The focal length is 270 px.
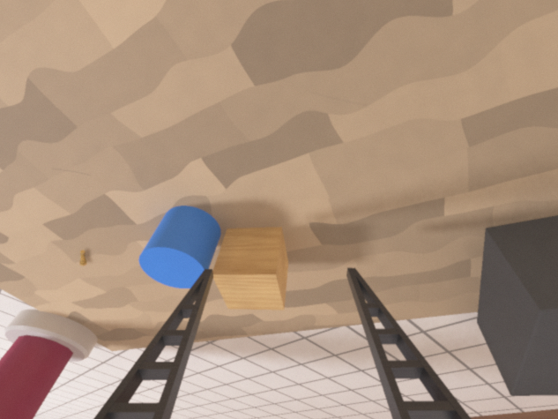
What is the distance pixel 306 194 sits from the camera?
0.519 ft

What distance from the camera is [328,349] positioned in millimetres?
293

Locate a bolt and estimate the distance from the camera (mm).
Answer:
[83,258], 218 mm

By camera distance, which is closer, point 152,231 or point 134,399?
point 152,231

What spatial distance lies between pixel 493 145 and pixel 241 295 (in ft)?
0.502

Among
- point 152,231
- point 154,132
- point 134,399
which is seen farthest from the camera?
point 134,399

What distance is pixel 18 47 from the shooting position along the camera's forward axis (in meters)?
0.121

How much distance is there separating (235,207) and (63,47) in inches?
4.31

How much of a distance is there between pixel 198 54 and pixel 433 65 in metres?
0.096

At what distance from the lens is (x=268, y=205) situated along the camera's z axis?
16.6cm

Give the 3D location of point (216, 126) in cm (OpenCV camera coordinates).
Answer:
(-3.1, -4.1, 13.6)

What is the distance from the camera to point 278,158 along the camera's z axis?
0.144m

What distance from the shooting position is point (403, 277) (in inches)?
7.83

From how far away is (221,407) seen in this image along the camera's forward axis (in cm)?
49.0

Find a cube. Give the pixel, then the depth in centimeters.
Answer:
(252, 268), 15.4 centimeters

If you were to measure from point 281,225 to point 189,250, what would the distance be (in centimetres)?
5.8

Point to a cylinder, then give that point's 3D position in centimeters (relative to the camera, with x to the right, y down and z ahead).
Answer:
(181, 247), at (-5.4, 2.1, 14.9)

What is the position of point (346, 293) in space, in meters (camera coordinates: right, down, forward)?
(0.054, 0.067, 0.219)

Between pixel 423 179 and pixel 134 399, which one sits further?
pixel 134 399

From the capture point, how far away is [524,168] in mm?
135
